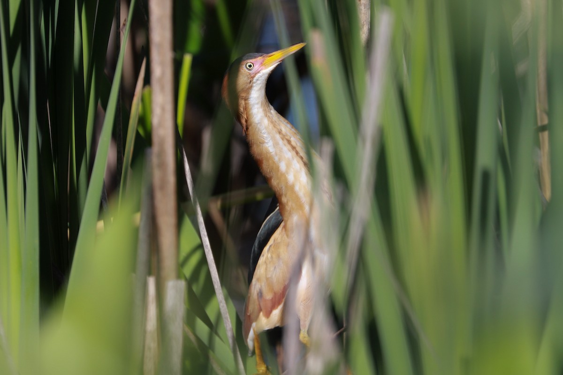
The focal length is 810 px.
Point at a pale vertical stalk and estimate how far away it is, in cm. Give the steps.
Position in the image: (369, 137)
Opposite edges: (349, 288), (385, 9)
Size in the image = √((385 - 349)² + (288 - 9)²) = 281 px
Real size ≈ 23.9 cm
Distance from the camera = focal length · real size / size in the image = 810 · 23.9 / 281 = 68.9 cm
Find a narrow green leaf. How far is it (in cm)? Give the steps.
Position in the image: (132, 130)
Opposite edges: (120, 200), (145, 58)
Size in the image = √((145 - 120)² + (200 - 58)²) = 144 px
Real size ≈ 15.7 cm
Distance from the camera = focal length · real size / size in the image = 810 · 15.7 / 144 = 88.3 cm
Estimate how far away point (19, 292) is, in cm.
77.4
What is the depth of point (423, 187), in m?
0.702
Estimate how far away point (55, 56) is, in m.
0.853
